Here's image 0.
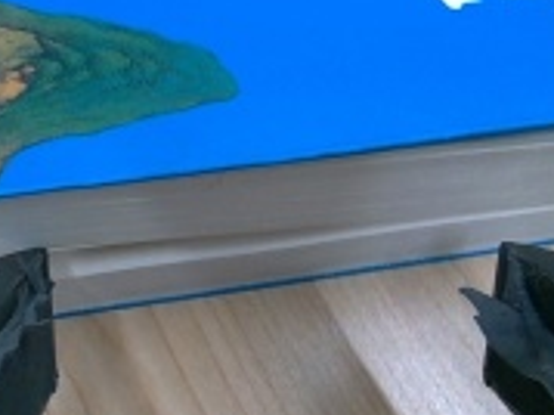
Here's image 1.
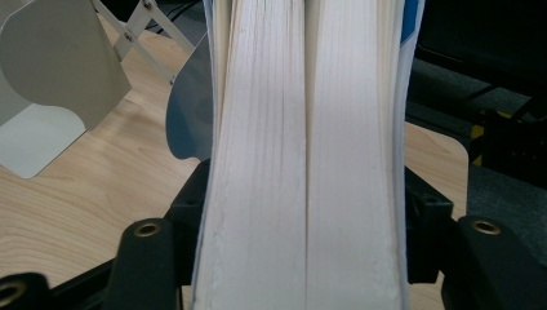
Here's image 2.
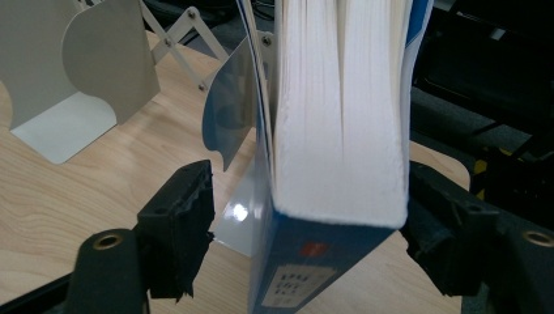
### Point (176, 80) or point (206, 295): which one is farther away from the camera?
point (176, 80)

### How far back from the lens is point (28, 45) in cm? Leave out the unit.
31.0

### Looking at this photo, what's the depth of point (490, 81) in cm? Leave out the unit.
92.9

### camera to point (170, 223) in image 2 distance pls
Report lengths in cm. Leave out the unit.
6.5

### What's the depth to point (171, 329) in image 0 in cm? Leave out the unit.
14.5

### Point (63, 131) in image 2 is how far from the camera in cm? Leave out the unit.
34.6

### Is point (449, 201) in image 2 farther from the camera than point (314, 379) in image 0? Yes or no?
No

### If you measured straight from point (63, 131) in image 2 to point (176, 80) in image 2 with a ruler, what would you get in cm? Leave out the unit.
16.0

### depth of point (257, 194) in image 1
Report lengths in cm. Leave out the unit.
6.2

